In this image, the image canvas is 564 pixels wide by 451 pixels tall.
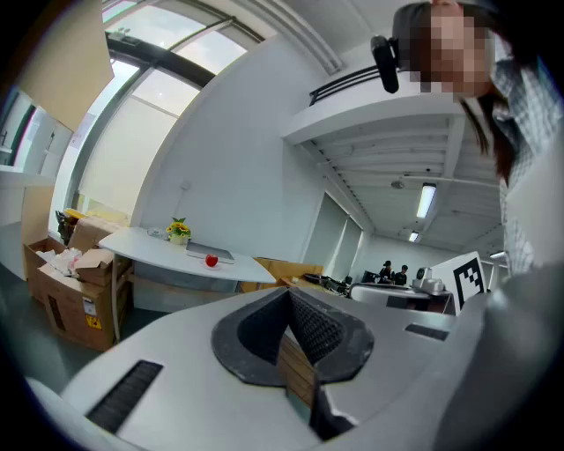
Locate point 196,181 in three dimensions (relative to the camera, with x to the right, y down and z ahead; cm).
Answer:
(-83.6, -41.7, 111.8)

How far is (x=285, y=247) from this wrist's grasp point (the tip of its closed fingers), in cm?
195.8

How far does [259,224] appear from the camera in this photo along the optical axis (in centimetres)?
167.5

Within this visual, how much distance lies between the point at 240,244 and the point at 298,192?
3.834ft

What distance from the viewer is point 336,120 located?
114.4 centimetres

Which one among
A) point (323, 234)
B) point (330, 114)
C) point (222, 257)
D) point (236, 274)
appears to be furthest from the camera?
point (323, 234)

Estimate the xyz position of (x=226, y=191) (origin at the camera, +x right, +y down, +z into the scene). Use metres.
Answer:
(-0.604, -0.348, 1.333)

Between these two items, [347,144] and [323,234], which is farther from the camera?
[323,234]

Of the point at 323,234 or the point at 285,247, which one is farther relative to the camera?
the point at 323,234

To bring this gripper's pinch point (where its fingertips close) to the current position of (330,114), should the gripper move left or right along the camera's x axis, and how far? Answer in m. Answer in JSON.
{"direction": "right", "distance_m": 0.488}

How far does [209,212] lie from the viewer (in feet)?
4.099

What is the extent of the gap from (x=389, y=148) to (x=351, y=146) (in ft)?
1.815

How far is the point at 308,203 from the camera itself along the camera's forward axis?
2.252m

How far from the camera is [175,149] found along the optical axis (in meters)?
0.922

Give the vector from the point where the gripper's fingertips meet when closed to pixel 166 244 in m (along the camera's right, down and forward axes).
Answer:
(-0.865, 0.097, 0.678)

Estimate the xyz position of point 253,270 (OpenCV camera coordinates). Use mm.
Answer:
(-244, 379, 1026)

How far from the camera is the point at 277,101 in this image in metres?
1.463

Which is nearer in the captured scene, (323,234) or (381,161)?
(381,161)

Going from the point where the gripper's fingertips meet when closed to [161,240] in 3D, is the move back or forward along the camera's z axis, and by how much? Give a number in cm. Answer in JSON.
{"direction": "forward", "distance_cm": 68.5}

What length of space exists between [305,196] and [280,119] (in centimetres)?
123.9

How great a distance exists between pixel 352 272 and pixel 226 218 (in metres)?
5.449

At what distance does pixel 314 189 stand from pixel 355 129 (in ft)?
3.840

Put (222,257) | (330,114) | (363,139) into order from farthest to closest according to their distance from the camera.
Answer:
(363,139) > (330,114) > (222,257)

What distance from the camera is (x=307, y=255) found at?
107.94 inches

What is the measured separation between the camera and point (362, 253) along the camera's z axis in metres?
5.068

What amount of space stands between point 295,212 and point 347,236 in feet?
9.257

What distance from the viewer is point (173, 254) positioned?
0.695 metres
